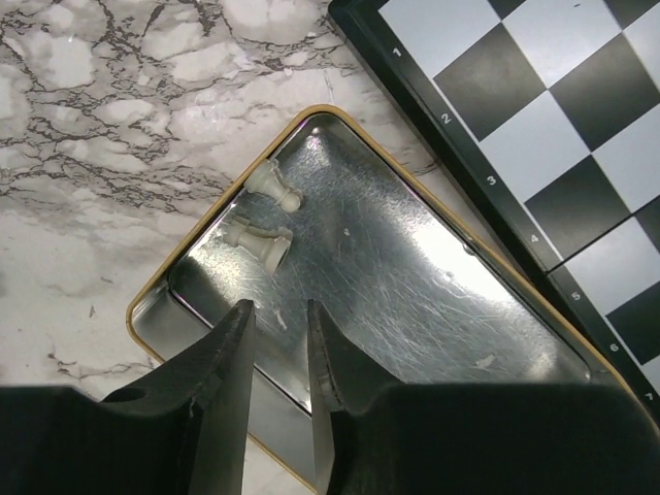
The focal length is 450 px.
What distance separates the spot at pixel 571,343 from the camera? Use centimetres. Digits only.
20.9
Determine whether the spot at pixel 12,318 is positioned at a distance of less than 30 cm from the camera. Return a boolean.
true
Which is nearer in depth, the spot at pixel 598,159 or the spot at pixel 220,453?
spot at pixel 220,453
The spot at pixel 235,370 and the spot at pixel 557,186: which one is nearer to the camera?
spot at pixel 235,370
